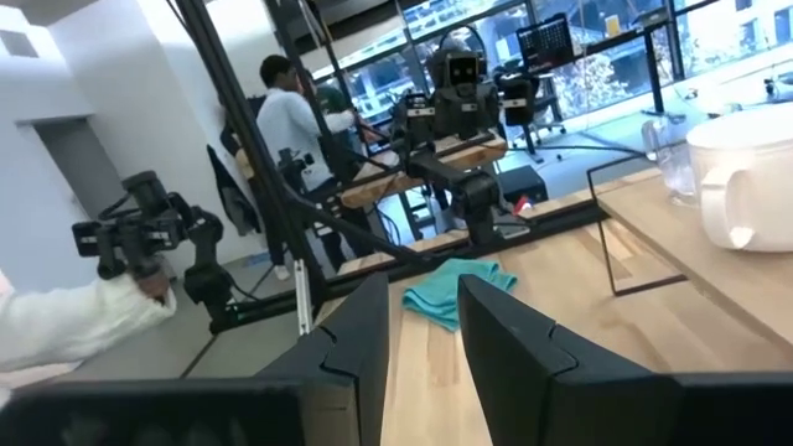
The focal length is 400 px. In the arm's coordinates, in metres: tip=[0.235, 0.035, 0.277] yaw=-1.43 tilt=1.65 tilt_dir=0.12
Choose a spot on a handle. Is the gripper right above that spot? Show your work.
Handle: at (731, 236)
Spot straight below the gripper: below the image
Offset right in the image ≈ 0.199 m
Offset up in the image ≈ 0.166 m
Image right, in the arm's axes = (cos(yaw), sin(yaw)) = (cos(-1.43), sin(-1.43)) = (0.140, -0.990)
Image up, in the arm's axes = (-sin(yaw), cos(yaw)) = (0.990, 0.140)
Move = offset right · image right + offset up · image up = 0.199 · (0.140, -0.990) + 0.166 · (0.990, 0.140) = (0.192, -0.174) m
New position = tip + move = (0.235, 0.035) + (0.192, -0.174) = (0.427, -0.139) m
Distance to move = √(0.192² + (-0.174)²) = 0.259 m
Lined up (within 0.02 m)? 0.259 ≥ 0.02, so no
